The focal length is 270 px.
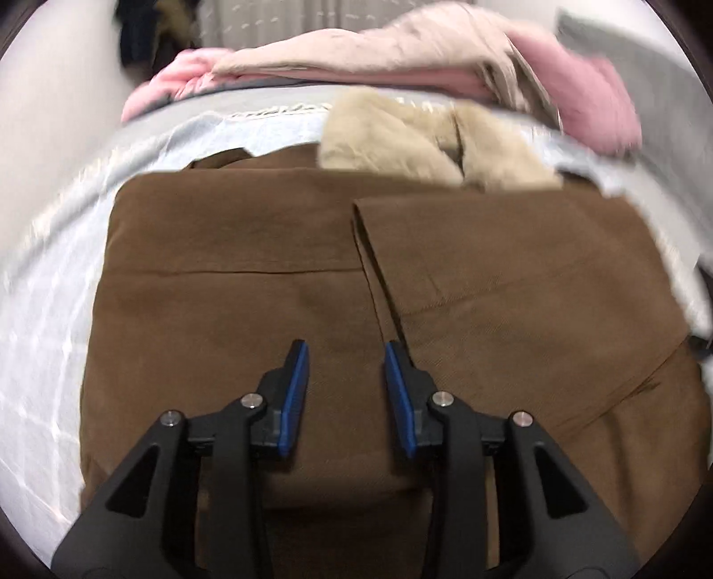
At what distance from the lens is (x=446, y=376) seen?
11.1 cm

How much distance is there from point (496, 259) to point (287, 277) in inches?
4.68

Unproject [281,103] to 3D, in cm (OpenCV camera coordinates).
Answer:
(-11.3, -31.8, 39.4)

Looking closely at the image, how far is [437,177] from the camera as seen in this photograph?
188mm

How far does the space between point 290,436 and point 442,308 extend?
0.300 ft

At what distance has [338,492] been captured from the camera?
0.280 ft

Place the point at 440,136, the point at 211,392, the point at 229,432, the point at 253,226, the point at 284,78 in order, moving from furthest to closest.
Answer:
1. the point at 284,78
2. the point at 440,136
3. the point at 253,226
4. the point at 211,392
5. the point at 229,432

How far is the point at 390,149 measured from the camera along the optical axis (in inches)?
7.64

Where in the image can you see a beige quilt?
[379, 48]

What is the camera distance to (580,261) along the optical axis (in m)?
0.141

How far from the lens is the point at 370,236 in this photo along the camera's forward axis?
14.9 centimetres

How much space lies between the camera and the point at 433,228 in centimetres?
15.3

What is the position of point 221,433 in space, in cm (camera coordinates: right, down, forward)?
(-3.5, 4.2, 6.4)

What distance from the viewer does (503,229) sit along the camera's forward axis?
15.6cm

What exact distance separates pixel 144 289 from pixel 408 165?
19.4 cm

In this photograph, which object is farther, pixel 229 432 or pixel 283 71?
pixel 283 71

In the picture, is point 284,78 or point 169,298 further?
point 284,78

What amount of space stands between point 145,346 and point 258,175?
12.4 cm
